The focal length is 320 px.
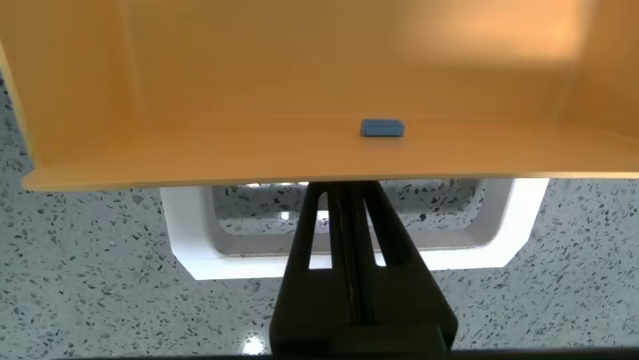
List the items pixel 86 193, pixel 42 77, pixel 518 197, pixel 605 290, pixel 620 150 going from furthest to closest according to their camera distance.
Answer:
pixel 605 290 → pixel 86 193 → pixel 518 197 → pixel 620 150 → pixel 42 77

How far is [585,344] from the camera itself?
0.221 meters

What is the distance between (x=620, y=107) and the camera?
4.75 inches

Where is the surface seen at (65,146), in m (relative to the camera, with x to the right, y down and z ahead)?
(-0.069, -0.009, 0.089)

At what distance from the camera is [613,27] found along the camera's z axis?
0.401 feet

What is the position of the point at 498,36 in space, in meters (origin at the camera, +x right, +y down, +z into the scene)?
(0.076, -0.058, 0.131)

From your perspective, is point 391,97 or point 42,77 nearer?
point 42,77

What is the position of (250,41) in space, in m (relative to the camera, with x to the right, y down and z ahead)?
(-0.024, -0.053, 0.125)

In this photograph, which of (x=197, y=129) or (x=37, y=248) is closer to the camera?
(x=197, y=129)

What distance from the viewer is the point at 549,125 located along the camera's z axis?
0.136m

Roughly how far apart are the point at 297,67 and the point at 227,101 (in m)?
0.032

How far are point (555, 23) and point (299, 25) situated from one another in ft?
0.346

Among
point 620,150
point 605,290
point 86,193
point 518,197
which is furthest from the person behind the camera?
point 605,290

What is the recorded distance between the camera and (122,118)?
120mm

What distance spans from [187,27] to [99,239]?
0.360 ft

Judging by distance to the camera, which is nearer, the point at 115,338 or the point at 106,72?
the point at 106,72

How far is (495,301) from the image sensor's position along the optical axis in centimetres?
19.7

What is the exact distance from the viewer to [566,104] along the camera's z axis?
14.2 cm

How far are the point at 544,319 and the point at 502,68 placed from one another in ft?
0.561

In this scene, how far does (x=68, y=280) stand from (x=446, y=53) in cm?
21.0

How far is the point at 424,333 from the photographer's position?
2.39 inches

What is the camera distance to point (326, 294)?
76 millimetres

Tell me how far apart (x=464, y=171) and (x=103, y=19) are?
0.125m
